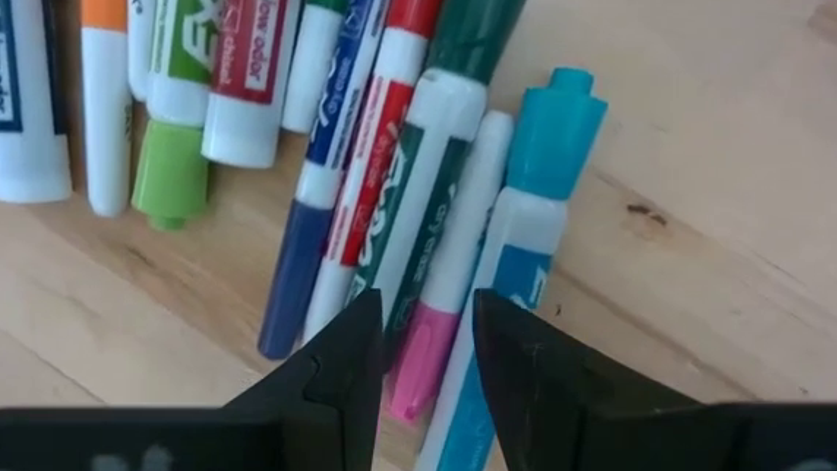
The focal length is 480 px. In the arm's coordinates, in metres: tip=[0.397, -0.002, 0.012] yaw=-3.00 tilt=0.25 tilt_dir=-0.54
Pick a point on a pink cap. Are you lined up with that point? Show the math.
Pink cap: pixel (417, 373)
Spot straight below the gripper: (433, 287)
Offset right in the image ~ -0.003 m
Offset up in the image ~ -0.024 m
Image right, in the arm's axes = (cos(yaw), sin(yaw)) = (cos(-3.00), sin(-3.00)) = (-0.990, -0.141)
Image up, in the arm's axes = (-sin(yaw), cos(yaw)) = (0.141, -0.990)
Move = offset right * image right + offset up * image up = -0.003 * (-0.990, -0.141) + (-0.024) * (0.141, -0.990) = (0.000, 0.024) m
Target = tip + move = (0.397, -0.002) + (0.000, 0.024) = (0.397, 0.022) m
Length of the move = sqrt(0.000**2 + 0.024**2) = 0.024 m
Lined up (within 0.02 m)? 0.024 >= 0.02, so no
